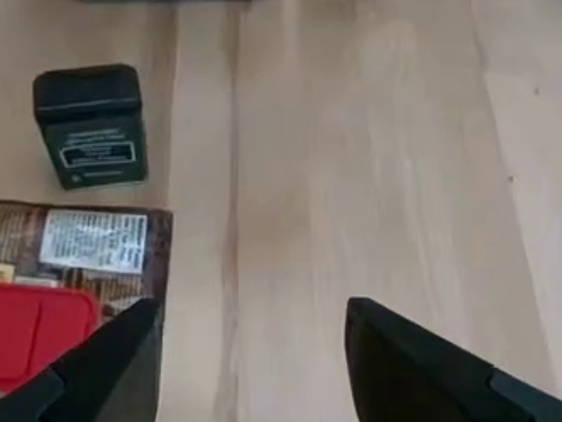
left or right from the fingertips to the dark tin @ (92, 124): left
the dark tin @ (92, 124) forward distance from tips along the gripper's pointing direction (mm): 205
